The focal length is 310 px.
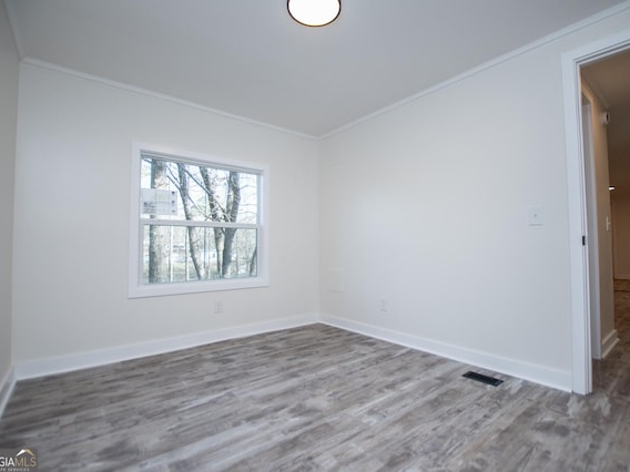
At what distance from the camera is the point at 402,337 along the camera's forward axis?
321 cm

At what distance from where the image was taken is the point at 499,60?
2.51 metres

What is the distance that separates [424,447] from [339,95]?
118 inches

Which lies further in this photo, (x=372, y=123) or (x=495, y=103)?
(x=372, y=123)

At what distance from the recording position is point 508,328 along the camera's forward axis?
243 cm

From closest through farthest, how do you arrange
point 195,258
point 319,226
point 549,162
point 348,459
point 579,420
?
point 348,459 → point 579,420 → point 549,162 → point 195,258 → point 319,226

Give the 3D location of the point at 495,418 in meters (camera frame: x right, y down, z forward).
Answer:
(1.05, 1.06, 1.79)

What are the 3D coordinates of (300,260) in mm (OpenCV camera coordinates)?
(-193, 332, 4186)

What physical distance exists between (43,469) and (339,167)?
3619 millimetres

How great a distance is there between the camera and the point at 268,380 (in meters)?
2.39

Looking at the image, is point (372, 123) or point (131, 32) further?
point (372, 123)

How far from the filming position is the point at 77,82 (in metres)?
2.77

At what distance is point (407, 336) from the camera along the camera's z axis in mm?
3158

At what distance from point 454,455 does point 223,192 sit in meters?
3.23

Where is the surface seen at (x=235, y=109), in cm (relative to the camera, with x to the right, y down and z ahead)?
(-87, -141, 350)

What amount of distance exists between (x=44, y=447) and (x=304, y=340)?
2.20 meters

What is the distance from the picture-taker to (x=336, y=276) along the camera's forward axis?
160 inches

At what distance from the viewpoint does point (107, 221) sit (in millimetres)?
2862

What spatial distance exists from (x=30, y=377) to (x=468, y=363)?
11.5ft

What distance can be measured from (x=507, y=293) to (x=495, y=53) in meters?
1.91

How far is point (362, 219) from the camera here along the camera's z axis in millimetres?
3742

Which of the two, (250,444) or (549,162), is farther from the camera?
(549,162)

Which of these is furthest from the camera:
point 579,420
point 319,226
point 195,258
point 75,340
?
point 319,226
